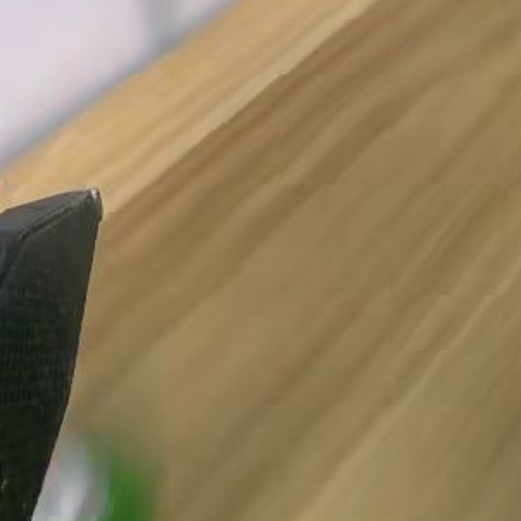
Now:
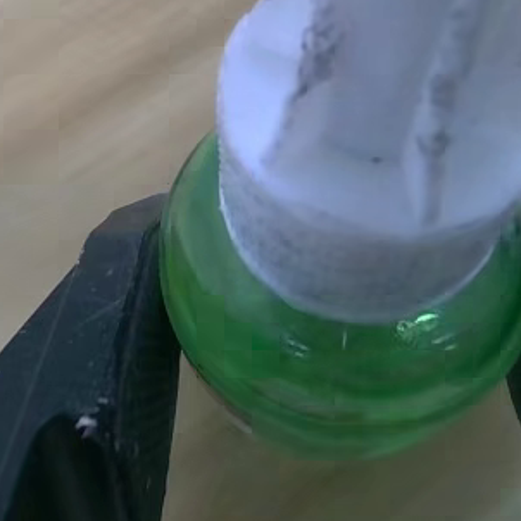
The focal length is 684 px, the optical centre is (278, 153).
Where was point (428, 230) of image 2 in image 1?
out of view
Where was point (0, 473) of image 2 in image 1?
on the gripper
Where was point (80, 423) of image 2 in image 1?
on the gripper
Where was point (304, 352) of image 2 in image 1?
out of view
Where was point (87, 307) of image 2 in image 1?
on the gripper
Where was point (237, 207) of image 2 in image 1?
out of view
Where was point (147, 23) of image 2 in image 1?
hidden
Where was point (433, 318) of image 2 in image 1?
out of view
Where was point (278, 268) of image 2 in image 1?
out of view
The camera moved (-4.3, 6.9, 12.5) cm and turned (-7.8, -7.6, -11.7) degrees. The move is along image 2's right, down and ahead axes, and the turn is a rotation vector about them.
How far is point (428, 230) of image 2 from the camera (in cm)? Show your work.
Match in image 1: out of view, so can't triangulate
Depth by eye ≈ 5.4 cm
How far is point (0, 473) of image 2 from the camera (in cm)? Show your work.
Match in image 1: it moves with the camera, so can't triangulate
Depth by eye ≈ 5.5 cm
